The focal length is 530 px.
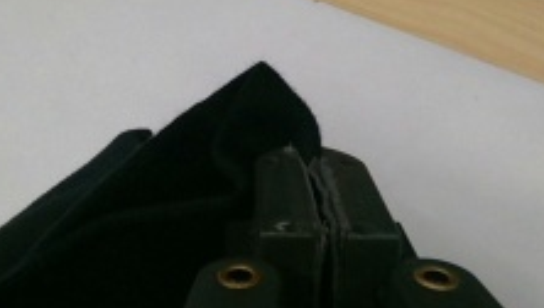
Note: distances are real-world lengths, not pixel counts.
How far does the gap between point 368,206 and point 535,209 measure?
0.441ft

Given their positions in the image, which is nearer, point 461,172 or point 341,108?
point 461,172

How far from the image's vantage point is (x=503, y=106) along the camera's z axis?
0.22 metres

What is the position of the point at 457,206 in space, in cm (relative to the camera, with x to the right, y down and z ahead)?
(6.8, 2.0, 20.0)

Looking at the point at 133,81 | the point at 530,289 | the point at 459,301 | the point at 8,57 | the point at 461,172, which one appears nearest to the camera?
the point at 459,301

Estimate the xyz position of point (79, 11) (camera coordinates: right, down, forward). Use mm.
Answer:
(-109, -81, 297)

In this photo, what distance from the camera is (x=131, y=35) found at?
279 millimetres

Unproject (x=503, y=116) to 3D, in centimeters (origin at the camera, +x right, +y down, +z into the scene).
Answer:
(9.5, -1.6, 22.2)

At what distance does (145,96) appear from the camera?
25.1 centimetres

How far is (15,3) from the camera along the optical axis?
0.31 m

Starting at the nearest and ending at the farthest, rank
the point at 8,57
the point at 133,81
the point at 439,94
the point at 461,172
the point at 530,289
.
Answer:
the point at 530,289, the point at 461,172, the point at 439,94, the point at 133,81, the point at 8,57

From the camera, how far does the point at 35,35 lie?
28.9cm

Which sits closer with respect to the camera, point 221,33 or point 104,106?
point 104,106

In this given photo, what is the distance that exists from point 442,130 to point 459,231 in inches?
1.81

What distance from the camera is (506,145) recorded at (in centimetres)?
21.3

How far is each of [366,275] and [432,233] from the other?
124 millimetres

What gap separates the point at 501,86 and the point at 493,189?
0.174 feet

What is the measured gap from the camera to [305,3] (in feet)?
0.91

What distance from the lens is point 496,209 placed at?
198mm

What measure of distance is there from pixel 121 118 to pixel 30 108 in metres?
0.05

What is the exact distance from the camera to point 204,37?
272 millimetres

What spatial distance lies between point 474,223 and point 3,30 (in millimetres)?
265

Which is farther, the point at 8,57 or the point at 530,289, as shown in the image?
the point at 8,57
